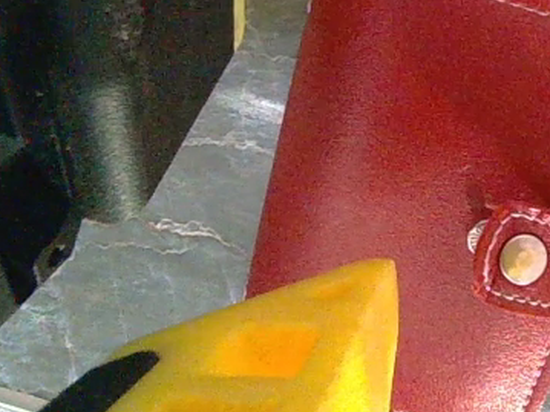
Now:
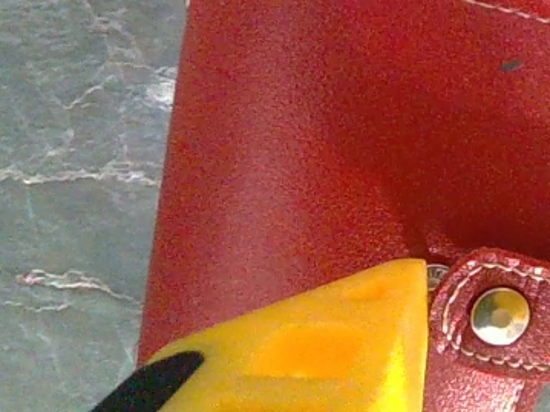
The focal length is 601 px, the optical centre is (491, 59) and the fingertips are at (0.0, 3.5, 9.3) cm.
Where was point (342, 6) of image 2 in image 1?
[430, 10]
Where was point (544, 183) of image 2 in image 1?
out of view
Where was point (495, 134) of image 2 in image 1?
[542, 115]
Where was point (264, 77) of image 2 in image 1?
[363, 65]
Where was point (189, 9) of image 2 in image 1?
[309, 11]
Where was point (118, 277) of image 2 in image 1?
[228, 229]
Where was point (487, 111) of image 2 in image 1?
[537, 96]
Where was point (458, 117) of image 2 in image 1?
[513, 100]
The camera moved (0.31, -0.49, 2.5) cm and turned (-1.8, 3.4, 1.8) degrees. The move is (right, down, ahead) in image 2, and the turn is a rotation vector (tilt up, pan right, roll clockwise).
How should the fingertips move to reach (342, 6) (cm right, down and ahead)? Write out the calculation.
Same point in image 1: (430, 10)
Lens distortion: small
With the camera's turn undone = (430, 10) rotated by (1.8, -3.4, -1.8) degrees = (392, -7)
Shift in x = 392 - 342 = 50 px
Pixels from centre = 392 - 491 = -99 px
Depth = (focal length * move right - pixels from centre * move ahead) / shift = (601 * 0.31 - (-99) * 2.5) / 50 = (186.31 - (-247.5)) / 50 = 433.81 / 50 = 8.7 cm
Right of the camera = (x - centre x) * depth / focal length = (342 - 491) * 8.7 / 601 = -2.2 cm
Down from the camera = (y - centre y) * depth / focal length = (6 - 59) * 8.7 / 601 = -0.8 cm
Offset = (right, down, depth) - fingertips = (-2.2, -0.8, 8.7) - (0.0, 3.5, 9.3) = (-2.2, -4.3, -0.6) cm
Is that point where the fingertips would close? no
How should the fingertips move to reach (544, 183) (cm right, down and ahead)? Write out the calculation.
Same point in image 1: out of view, so can't triangulate
Estimated depth: about 9.8 cm
Right of the camera = (x - centre x) * depth / focal length = (544 - 491) * 9.8 / 601 = 0.9 cm
Down from the camera = (y - centre y) * depth / focal length = (183 - 59) * 9.8 / 601 = 2.0 cm
Offset = (right, down, depth) - fingertips = (0.9, 2.0, 9.8) - (0.0, 3.5, 9.3) = (0.9, -1.5, 0.5) cm
Is that point where the fingertips would close? maybe
